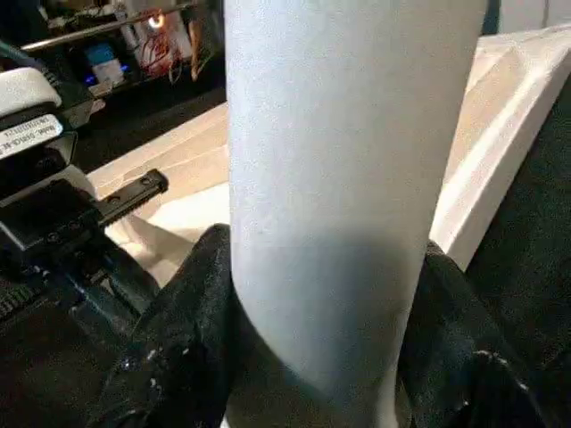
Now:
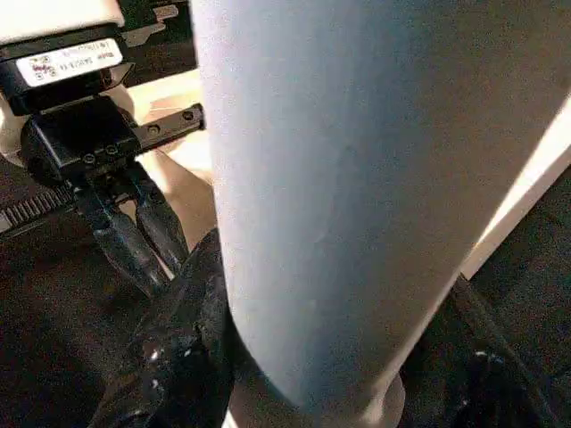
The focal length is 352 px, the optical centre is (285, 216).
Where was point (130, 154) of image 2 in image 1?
[94, 226]
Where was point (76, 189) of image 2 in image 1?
[45, 272]
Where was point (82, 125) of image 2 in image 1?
[39, 211]
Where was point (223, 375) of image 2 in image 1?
on the gripper
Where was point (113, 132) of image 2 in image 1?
[71, 211]
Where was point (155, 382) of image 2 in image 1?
on the gripper
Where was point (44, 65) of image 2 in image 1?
out of view
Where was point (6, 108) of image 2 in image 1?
out of view
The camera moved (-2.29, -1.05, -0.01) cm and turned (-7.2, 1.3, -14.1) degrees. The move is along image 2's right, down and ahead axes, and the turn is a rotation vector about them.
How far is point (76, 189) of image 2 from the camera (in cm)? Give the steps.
In image 1: (45, 272)
Lens distortion: small
Corrected for the turn = (45, 272) rotated by (7.2, -1.3, 14.1) degrees = (32, 167)
Shift in x = 32 − 76 = -44 px
Pixels from centre = 32 − 285 = -253 px
Depth = (focal length × move right − pixels from centre × move ahead) ÷ shift = (352 × (-2.29) − (-253) × (-0.01)) ÷ (-44) = (-806.08 − 2.53) ÷ (-44) = -808.61 ÷ (-44) = 18.4 cm
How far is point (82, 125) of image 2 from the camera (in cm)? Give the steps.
In image 1: (39, 211)
Lens distortion: small
Corrected for the turn = (39, 211) rotated by (7.2, -1.3, 14.1) degrees = (36, 103)
Shift in x = 36 − 82 = -46 px
Pixels from centre = 36 − 285 = -249 px
Depth = (focal length × move right − pixels from centre × move ahead) ÷ shift = (352 × (-2.29) − (-249) × (-0.01)) ÷ (-46) = (-806.08 − 2.49) ÷ (-46) = -808.57 ÷ (-46) = 17.6 cm
